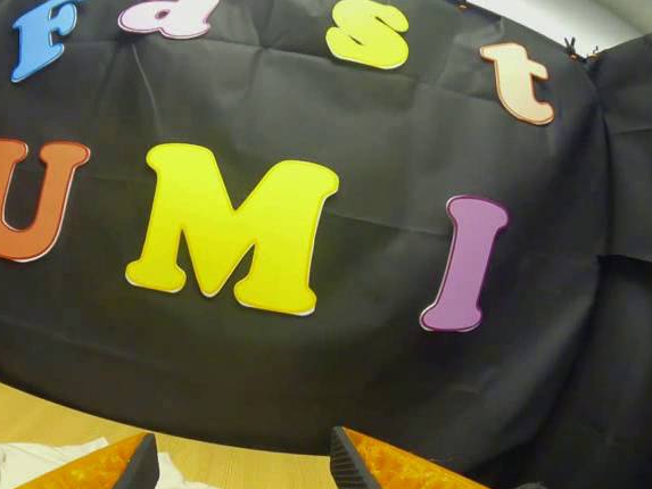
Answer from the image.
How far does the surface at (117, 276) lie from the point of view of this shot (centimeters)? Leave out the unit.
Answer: 61.0
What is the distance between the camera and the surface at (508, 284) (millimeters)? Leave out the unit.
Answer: 768
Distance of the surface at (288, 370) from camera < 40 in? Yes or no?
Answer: Yes.
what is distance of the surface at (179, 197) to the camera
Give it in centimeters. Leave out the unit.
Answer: 63.2
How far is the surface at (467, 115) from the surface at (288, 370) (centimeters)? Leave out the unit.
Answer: 75.7
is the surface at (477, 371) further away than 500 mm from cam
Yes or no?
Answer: Yes.
